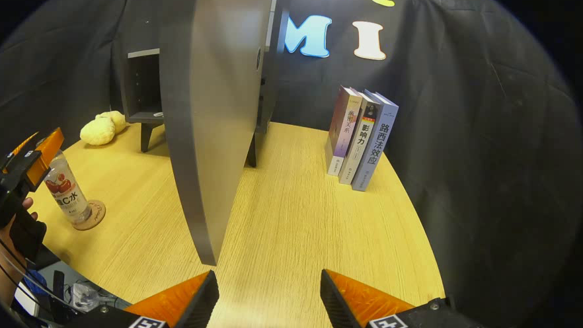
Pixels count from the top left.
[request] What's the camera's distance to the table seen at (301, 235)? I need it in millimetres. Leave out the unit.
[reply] 351
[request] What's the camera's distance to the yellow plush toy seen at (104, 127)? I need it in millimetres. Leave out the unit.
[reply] 407
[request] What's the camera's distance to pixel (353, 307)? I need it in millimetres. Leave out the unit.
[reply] 83
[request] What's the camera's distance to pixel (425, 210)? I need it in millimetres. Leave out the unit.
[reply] 747
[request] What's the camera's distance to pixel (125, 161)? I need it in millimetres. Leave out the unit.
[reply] 409
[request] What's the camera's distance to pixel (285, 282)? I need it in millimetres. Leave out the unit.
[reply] 265
